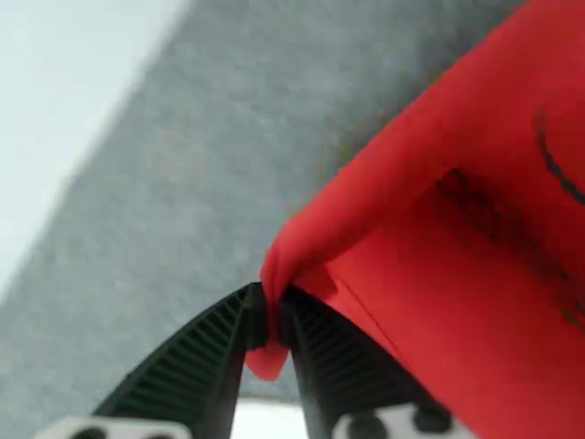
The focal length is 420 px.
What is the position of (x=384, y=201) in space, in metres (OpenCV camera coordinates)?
(0.032, -0.006, 0.148)

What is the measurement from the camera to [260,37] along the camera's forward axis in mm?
188

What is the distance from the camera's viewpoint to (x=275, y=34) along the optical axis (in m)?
0.186

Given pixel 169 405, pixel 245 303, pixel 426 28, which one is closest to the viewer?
pixel 169 405

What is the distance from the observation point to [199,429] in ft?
0.252

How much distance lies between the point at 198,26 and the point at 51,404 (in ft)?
0.786

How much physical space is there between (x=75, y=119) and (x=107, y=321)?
113 millimetres

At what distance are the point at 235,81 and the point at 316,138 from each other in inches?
1.89

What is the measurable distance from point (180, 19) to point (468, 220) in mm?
157

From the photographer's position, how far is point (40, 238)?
25.0 cm

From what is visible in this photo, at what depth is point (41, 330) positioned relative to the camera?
0.846ft

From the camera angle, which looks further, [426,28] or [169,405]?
[426,28]

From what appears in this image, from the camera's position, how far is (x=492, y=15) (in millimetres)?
157

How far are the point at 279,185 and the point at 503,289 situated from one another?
9.8cm

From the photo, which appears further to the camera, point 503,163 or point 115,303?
point 115,303

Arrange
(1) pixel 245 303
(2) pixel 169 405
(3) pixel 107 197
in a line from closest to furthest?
(2) pixel 169 405 < (1) pixel 245 303 < (3) pixel 107 197

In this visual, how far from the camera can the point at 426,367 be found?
15.9 cm

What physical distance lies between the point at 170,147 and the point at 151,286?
0.244ft

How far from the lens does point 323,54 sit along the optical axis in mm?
179

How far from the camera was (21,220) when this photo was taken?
0.252 metres

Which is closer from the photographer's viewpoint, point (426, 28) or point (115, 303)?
point (426, 28)

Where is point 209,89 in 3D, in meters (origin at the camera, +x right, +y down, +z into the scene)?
(-0.039, -0.061, 0.199)

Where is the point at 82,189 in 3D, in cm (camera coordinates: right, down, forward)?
(-11.6, -1.6, 23.3)
